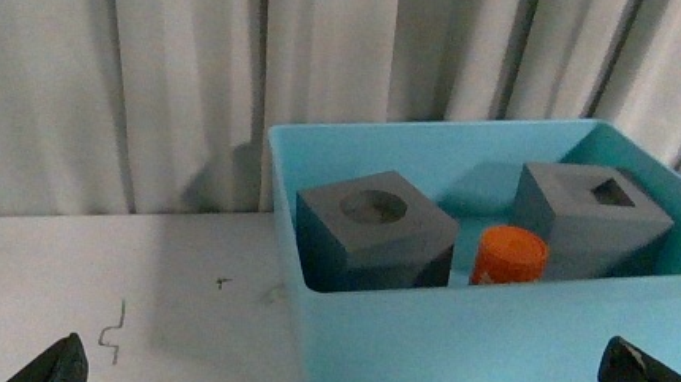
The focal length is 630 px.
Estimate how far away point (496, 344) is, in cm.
39.5
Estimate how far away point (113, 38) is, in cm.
52.8
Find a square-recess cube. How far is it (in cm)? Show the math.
Pixel: (601, 225)
Opposite edges: (512, 221), (672, 221)
Apparent size = 672 - 512 = 160 px
Real size ≈ 12.0 cm
Depth = focal length * real size / apparent size = 630 * 12.0 / 160 = 47.2 cm
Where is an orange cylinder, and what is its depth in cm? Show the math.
Pixel: (513, 252)
Opposite edges: (477, 255), (547, 255)
Apparent size = 547 - 477 = 70 px
Real size ≈ 4.7 cm
Depth = focal length * real size / apparent size = 630 * 4.7 / 70 = 42.3 cm
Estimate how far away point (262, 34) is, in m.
0.528
